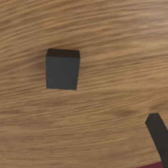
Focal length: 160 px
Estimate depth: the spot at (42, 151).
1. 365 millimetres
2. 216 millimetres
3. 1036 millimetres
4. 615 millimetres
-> 1.
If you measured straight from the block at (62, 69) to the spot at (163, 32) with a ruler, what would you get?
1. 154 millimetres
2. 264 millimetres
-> 1.
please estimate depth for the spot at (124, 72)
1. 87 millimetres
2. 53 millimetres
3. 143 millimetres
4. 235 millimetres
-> 4.
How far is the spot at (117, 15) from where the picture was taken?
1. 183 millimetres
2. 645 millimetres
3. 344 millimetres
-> 1.
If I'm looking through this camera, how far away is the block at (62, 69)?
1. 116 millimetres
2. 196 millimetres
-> 2.
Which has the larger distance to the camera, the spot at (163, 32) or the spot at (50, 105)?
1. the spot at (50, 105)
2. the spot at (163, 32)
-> 1.
